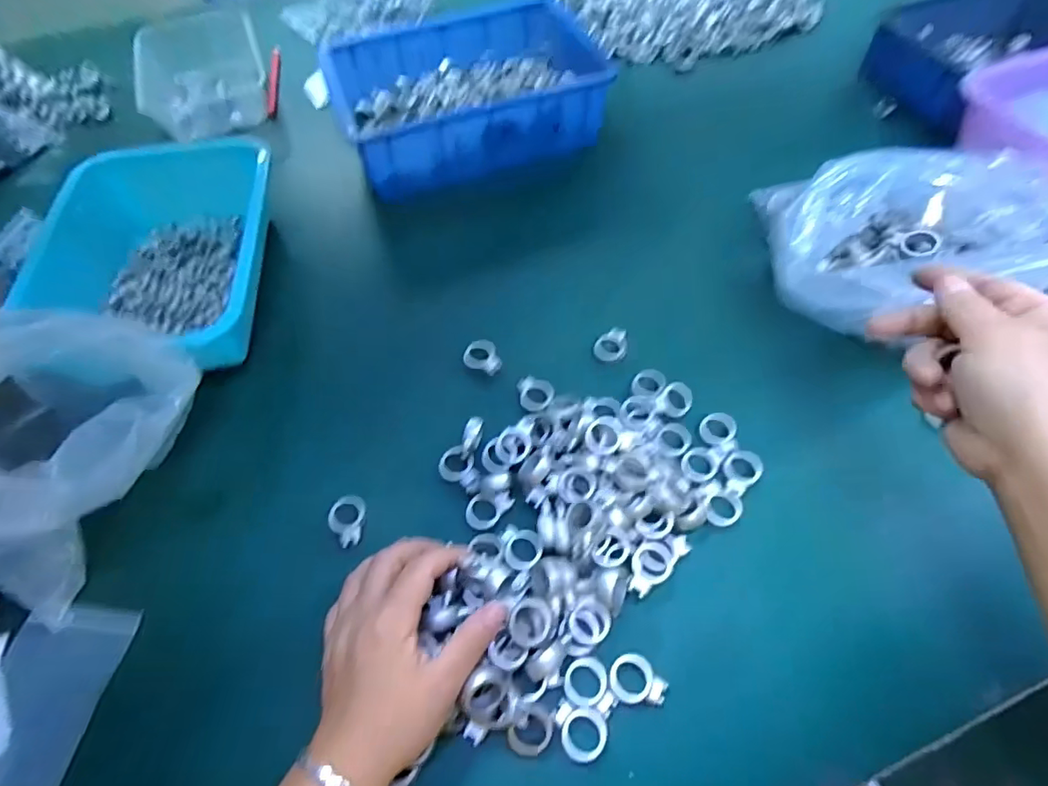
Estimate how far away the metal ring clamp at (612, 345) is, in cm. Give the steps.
Edges: (592, 346), (627, 346)
Actual size across the view ~ 3.1 cm
Size in pixels = 627 - 592 = 35 px
Focal length ~ 540 px
Distance from the camera = focal length * actual size / size in pixels = 540 * 3.1 / 35 = 47.8 cm
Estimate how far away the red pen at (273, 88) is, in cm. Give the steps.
Edges: (275, 48), (271, 120)
Actual size across the view ~ 9.8 cm
Size in pixels = sqrt((275 - 271)**2 + (120 - 48)**2) = 72 px
Distance from the camera = focal length * actual size / size in pixels = 540 * 9.8 / 72 = 73.5 cm
